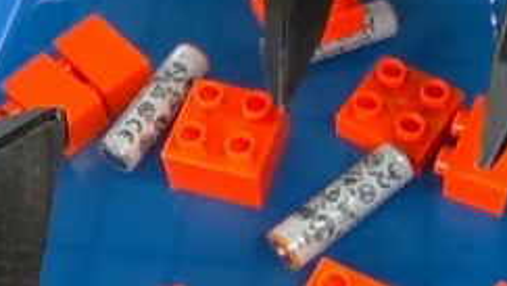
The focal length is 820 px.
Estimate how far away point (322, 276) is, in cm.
20.9
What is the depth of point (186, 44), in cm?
26.2
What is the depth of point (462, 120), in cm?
24.2
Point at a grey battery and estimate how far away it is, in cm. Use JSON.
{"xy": [378, 176], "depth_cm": 23.1}
